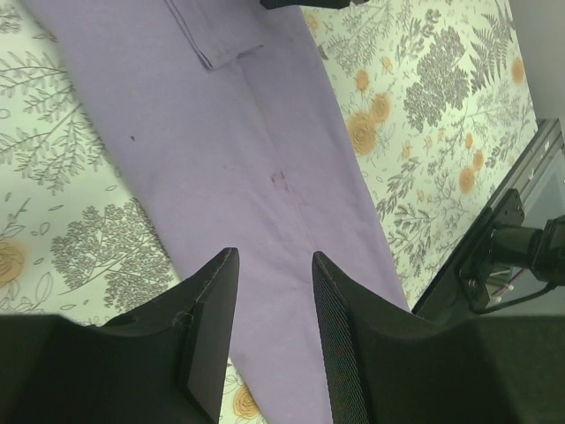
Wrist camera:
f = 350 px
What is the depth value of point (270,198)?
0.319 m

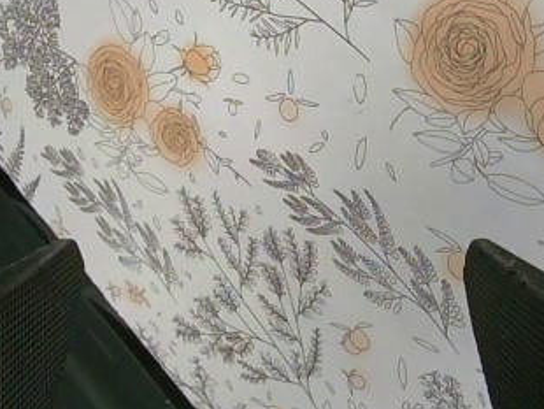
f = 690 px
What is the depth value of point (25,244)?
0.412 m

